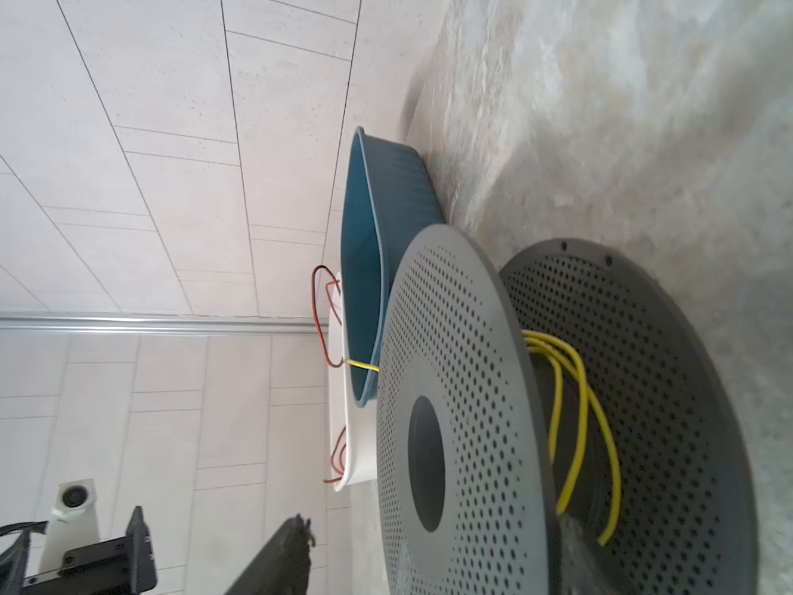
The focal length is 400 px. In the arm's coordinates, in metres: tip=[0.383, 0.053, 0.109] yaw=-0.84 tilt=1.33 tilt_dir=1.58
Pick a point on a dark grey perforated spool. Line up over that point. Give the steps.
Dark grey perforated spool: at (469, 542)
Spot straight below the gripper: (523, 532)
Gap right in the image ≈ -0.036 m
Gap up in the image ≈ -0.011 m
Image right, in the arm's axes = (cos(yaw), sin(yaw)) = (cos(-0.84), sin(-0.84)) = (0.667, -0.745)
Image up, in the arm's axes = (-sin(yaw), cos(yaw)) = (0.745, 0.667)
Move = gap right · image right + gap up · image up = -0.036 · (0.667, -0.745) + (-0.011) · (0.745, 0.667) = (-0.032, 0.019) m
Goal = tip + move = (0.383, 0.053) + (-0.032, 0.019) = (0.351, 0.072) m
Length of the move = √((-0.032)² + 0.019²) = 0.037 m
Lined up before moving (within 0.02 m)? 0.037 ≥ 0.02, so no
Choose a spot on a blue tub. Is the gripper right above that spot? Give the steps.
Blue tub: at (389, 199)
Spot straight below the gripper: (523, 532)
Gap right in the image ≈ -0.183 m
Gap up in the image ≈ 0.180 m
Image right, in the arm's axes = (cos(yaw), sin(yaw)) = (cos(-0.84), sin(-0.84)) = (0.667, -0.745)
Image up, in the arm's axes = (-sin(yaw), cos(yaw)) = (0.745, 0.667)
Move = gap right · image right + gap up · image up = -0.183 · (0.667, -0.745) + 0.180 · (0.745, 0.667) = (0.012, 0.256) m
Goal = tip + move = (0.383, 0.053) + (0.012, 0.256) = (0.395, 0.309) m
Length of the move = √(0.012² + 0.256²) = 0.256 m
Lined up (within 0.02 m)? 0.256 ≥ 0.02, so no
